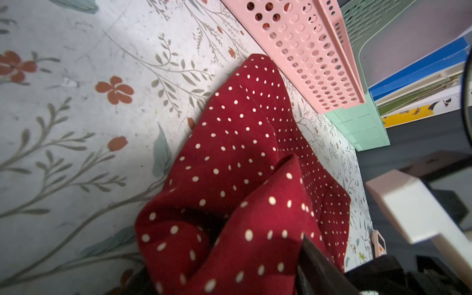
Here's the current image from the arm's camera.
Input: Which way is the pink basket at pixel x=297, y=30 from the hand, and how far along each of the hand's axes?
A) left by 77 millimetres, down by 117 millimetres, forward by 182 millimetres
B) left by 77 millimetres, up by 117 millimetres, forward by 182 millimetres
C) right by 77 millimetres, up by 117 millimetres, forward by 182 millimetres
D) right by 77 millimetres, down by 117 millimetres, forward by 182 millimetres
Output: C)
